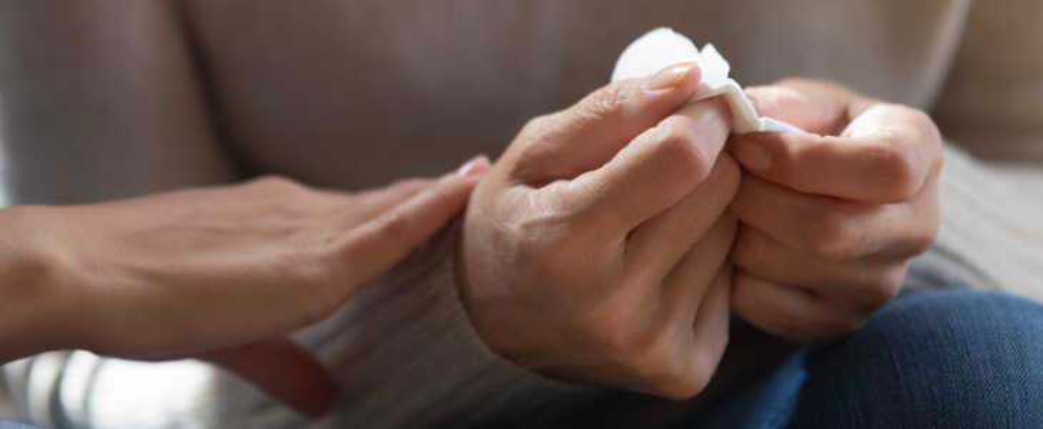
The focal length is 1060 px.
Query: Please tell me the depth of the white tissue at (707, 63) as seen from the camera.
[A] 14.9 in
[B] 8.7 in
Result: A
